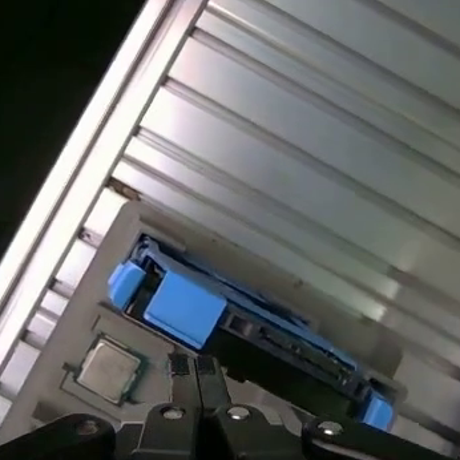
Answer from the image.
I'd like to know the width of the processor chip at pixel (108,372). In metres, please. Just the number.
0.036
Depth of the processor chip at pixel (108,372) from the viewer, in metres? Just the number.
0.339
